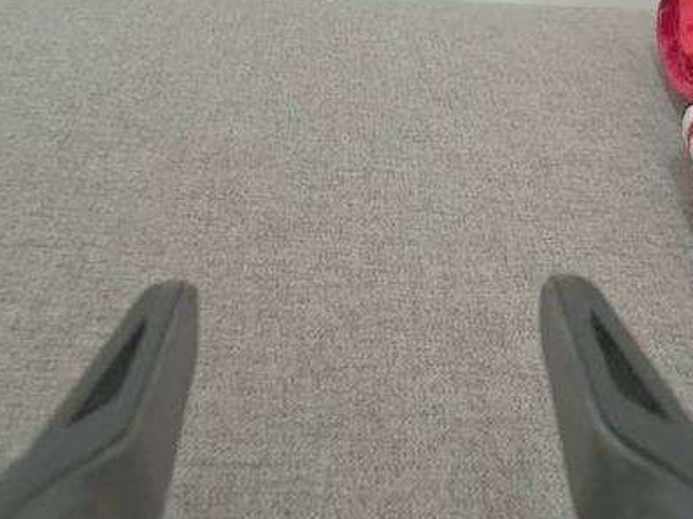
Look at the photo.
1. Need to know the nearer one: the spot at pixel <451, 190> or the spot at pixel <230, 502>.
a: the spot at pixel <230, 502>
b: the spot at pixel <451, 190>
a
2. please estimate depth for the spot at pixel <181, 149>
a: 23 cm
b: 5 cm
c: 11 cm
a
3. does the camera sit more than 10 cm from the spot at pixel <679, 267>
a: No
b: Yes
b
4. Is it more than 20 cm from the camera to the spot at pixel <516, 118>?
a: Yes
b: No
a
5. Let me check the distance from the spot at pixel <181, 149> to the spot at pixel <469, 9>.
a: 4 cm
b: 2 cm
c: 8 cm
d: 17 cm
d
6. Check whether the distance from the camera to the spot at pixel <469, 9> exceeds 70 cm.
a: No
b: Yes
a
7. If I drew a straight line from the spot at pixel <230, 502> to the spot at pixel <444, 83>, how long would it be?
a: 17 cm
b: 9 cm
a
